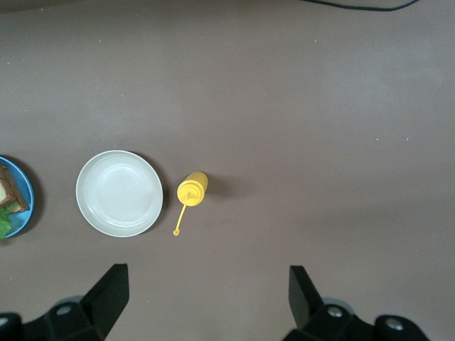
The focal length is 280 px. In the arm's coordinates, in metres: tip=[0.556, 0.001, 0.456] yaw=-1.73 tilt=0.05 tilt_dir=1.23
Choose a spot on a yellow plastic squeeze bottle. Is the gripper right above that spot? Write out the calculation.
Yellow plastic squeeze bottle: pixel (192, 190)
Spot straight below the gripper: (232, 176)
Error right in the image ≈ -0.065 m
Error up in the image ≈ -0.004 m
Image right, in the arm's axes = (cos(yaw), sin(yaw)) = (cos(-1.73), sin(-1.73)) = (-0.159, -0.987)
Image up, in the arm's axes = (-sin(yaw), cos(yaw)) = (0.987, -0.159)
Move = error right × image right + error up × image up = -0.065 × (-0.159, -0.987) + (-0.004) × (0.987, -0.159) = (0.006, 0.065) m
New position = tip + move = (0.556, 0.001) + (0.006, 0.065) = (0.562, 0.066) m
Length of the move = √(0.006² + 0.065²) = 0.065 m
Lined up (within 0.02 m)? 0.065 ≥ 0.02, so no
